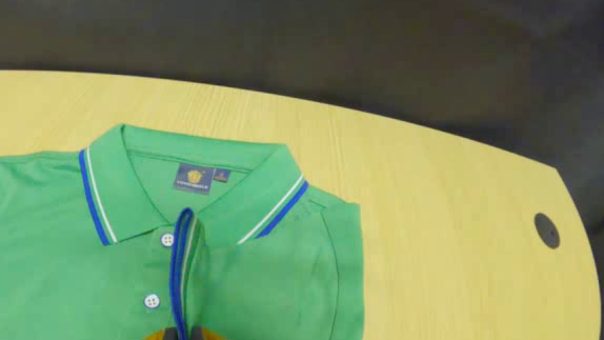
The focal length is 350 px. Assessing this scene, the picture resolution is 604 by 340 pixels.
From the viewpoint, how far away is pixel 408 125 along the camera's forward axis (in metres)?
0.405

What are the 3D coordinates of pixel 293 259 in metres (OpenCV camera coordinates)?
(-0.004, 0.068, 0.225)

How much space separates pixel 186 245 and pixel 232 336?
2.72 inches

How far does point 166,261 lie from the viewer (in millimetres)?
191

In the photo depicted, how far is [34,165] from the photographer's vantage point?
0.209 meters

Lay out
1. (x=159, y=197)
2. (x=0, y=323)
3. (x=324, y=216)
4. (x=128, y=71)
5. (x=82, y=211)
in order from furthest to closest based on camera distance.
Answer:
(x=128, y=71)
(x=324, y=216)
(x=159, y=197)
(x=82, y=211)
(x=0, y=323)

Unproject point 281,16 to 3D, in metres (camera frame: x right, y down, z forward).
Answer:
(-0.008, -0.171, 0.306)

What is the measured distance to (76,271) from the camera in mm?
164

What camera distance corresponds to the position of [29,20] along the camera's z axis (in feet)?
0.842

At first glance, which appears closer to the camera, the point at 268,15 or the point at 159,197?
the point at 159,197

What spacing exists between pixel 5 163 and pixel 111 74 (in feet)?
0.623

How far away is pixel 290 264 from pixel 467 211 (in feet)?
0.693

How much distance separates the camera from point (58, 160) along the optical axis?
0.220 meters

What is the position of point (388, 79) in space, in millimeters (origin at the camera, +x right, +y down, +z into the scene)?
(106, -114, 368)

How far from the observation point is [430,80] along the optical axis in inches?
14.40

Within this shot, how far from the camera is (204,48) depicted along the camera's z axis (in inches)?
13.01

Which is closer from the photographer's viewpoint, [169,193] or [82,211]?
[82,211]

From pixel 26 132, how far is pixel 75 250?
161 mm

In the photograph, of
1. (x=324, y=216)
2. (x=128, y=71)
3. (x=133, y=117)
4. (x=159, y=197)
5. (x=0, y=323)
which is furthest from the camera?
(x=128, y=71)

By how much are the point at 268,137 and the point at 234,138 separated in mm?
34

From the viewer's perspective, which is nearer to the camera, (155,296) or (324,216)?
(155,296)

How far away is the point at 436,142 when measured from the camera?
396 mm

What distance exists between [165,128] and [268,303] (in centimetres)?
19.7
